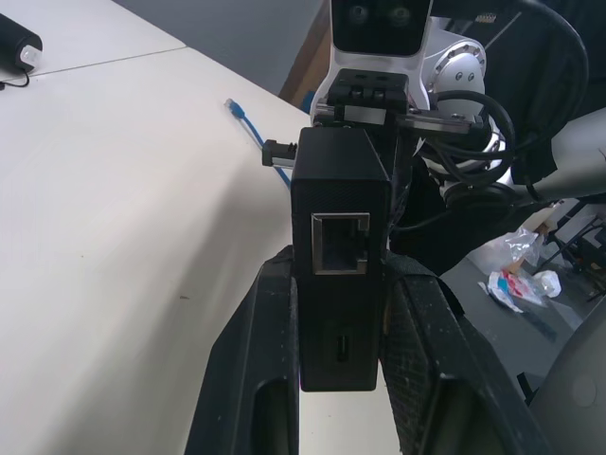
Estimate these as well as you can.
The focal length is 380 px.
1. Give me the range from the camera to the box at pixel (339,228).
80 mm
2. From where the camera stands, is pixel (271,191) or pixel (153,379) closer?
pixel (153,379)
3. What's the straight distance from pixel (92,300) over to the box at pixel (339,228)?
172 mm
4. Looking at this photo, would you say pixel (92,300) is nearer to the camera than pixel (206,386)? Yes or no?
no
5. Which is nearer to the camera, would you say: pixel (213,235) or pixel (64,395)?
pixel (64,395)
6. What distance is there between pixel (213,235) and pixel (271,191)?
111 mm
7. I need to know: is pixel (380,120) over 94 mm from the camera? Yes or no?
yes
